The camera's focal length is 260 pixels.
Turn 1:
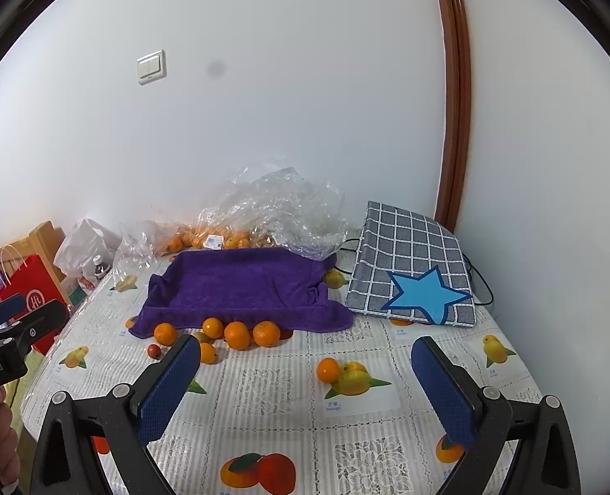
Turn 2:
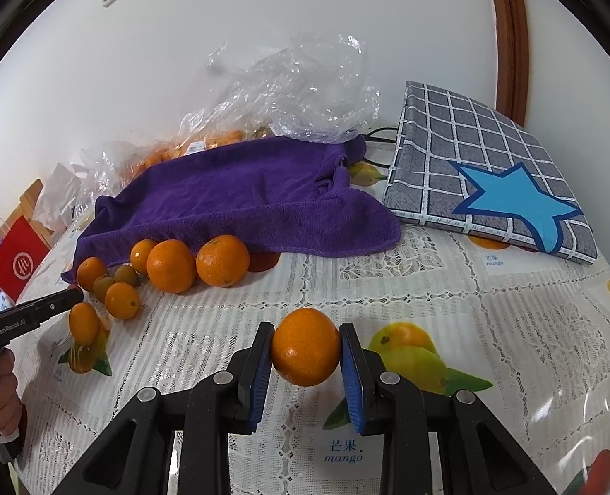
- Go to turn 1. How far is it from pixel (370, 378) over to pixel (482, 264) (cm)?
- 44.6 cm
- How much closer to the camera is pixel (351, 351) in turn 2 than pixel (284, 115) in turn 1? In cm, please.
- 49.5 cm
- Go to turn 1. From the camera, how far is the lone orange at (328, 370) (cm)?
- 29.7 cm
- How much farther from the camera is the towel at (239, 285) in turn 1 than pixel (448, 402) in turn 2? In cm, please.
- 43.5 cm
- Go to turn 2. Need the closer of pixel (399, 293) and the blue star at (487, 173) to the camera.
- Pixel (399, 293)
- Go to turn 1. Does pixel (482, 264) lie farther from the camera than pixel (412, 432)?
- Yep
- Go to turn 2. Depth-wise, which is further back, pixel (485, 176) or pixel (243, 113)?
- Pixel (243, 113)
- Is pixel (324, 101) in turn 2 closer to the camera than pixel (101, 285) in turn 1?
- Yep
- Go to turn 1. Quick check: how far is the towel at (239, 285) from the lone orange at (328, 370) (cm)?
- 27.1 cm
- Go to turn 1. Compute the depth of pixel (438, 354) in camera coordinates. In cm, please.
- 8.6 cm
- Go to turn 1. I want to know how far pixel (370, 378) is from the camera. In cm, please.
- 30.5 cm
